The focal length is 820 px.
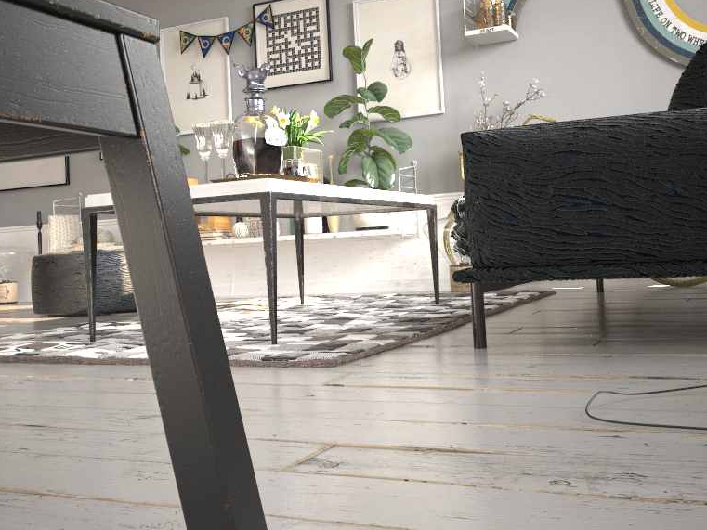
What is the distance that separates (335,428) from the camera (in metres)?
1.34

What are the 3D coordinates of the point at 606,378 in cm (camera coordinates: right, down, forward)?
(51, 23, 167)

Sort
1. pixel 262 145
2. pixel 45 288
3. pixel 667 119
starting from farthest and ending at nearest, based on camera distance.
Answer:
pixel 45 288
pixel 262 145
pixel 667 119

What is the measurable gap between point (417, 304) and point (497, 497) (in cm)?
275

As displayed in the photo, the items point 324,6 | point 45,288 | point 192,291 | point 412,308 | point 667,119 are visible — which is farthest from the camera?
point 324,6

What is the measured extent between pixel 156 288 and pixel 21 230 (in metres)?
6.50

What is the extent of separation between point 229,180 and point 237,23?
3.40m

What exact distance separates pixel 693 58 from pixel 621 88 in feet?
8.16

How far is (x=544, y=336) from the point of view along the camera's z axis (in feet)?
7.98

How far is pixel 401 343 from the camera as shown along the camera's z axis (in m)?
2.37

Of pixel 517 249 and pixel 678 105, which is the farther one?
pixel 678 105

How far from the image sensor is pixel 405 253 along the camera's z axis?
17.0 feet

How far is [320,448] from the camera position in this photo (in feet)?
3.97

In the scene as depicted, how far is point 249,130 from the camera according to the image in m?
2.56

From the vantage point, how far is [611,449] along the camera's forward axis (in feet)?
3.65

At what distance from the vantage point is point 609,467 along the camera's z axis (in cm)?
102

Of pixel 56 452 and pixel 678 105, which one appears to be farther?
pixel 678 105

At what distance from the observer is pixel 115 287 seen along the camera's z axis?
4.38 metres

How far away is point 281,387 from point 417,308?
1.72 meters

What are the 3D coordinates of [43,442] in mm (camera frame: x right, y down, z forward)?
(-499, 284, 1359)

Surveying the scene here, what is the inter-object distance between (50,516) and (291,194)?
1658mm

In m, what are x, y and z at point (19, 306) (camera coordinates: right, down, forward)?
(-2.31, 0.28, 5.77)

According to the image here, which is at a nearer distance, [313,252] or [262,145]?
[262,145]
